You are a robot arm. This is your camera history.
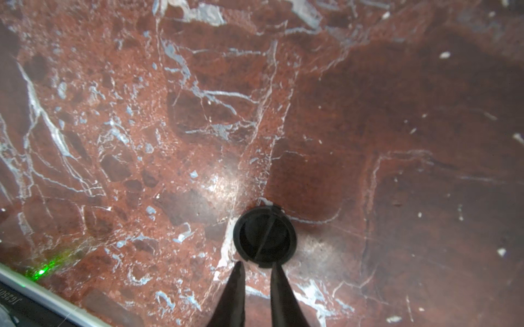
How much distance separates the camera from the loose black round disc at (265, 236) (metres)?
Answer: The depth is 0.105 meters.
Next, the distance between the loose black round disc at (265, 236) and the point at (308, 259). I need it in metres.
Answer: I'd say 0.029 meters.
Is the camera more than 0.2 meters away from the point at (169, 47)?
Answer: No.
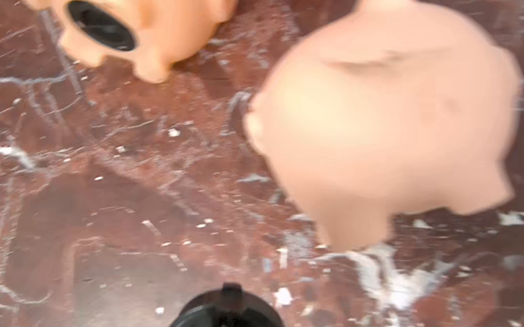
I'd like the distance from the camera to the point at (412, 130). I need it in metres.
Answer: It's roughly 0.141 meters from the lens.
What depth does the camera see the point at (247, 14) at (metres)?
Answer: About 0.257 meters from the camera.
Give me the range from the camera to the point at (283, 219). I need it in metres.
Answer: Estimated at 0.236 meters.
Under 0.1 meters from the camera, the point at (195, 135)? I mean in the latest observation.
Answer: No.
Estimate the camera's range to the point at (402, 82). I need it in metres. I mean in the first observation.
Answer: Looks like 0.085 meters.
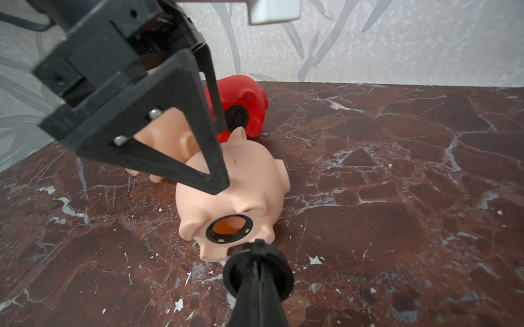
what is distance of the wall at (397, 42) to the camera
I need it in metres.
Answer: 0.379 meters.
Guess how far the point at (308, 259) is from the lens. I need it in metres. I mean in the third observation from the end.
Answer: Around 0.109 meters.
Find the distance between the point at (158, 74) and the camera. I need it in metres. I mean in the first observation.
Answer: It's 0.099 meters away.
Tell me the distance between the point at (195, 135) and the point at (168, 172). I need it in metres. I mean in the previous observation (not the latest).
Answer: 0.032 meters or so.
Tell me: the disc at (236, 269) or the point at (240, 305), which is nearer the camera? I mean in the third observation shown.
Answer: Looks like the point at (240, 305).
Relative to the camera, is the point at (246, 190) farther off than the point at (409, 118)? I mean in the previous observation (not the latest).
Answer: Yes.
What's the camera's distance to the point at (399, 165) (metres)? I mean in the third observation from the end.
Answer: About 0.092 meters.
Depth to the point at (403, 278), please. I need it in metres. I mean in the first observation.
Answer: The depth is 0.103 meters.
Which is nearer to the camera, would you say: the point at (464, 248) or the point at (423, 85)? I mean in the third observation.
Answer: I'd say the point at (464, 248).
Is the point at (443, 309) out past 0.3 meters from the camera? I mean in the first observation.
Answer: No.
